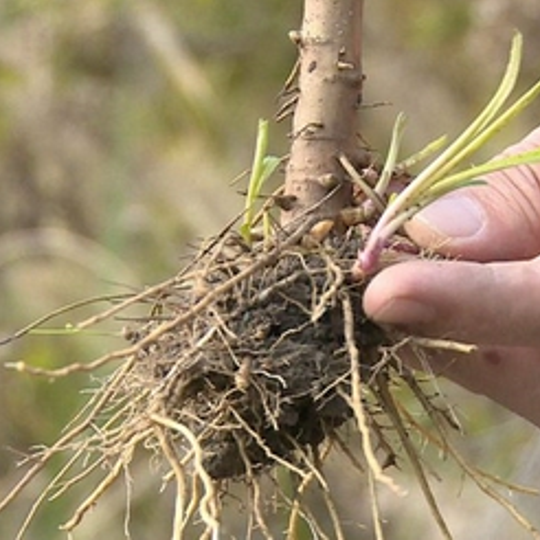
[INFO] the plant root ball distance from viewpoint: 0.480 m
